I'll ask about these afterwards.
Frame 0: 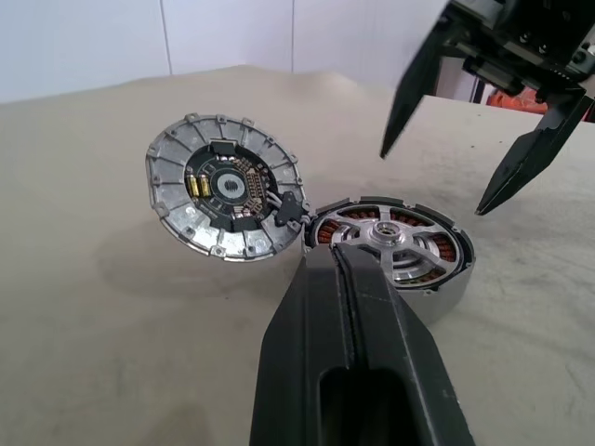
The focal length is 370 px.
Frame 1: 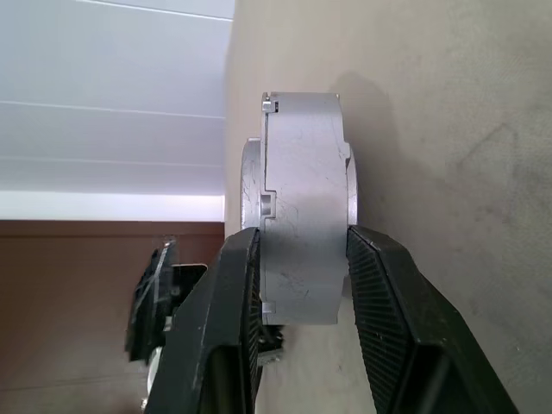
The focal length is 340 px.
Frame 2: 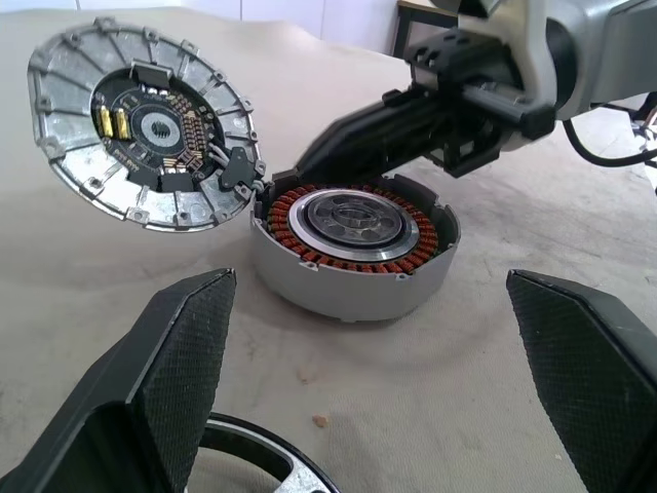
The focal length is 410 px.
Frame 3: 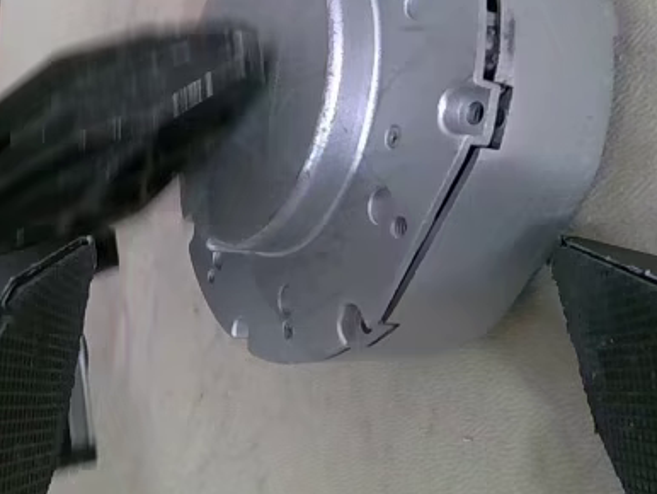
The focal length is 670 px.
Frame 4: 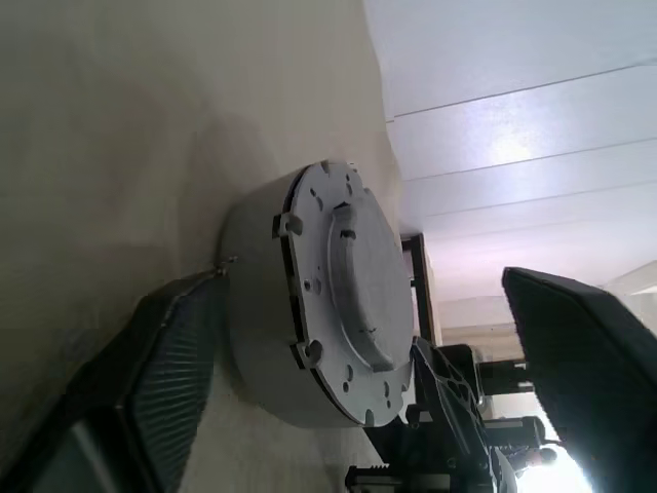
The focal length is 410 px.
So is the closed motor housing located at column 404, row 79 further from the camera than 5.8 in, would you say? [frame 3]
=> no
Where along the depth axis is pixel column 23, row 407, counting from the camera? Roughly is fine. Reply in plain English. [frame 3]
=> 3 in from the camera.
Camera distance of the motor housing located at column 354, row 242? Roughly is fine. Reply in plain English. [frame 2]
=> 6 in.
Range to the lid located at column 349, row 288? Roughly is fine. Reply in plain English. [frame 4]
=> 5 in.
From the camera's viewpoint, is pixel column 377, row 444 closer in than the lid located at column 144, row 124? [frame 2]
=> yes
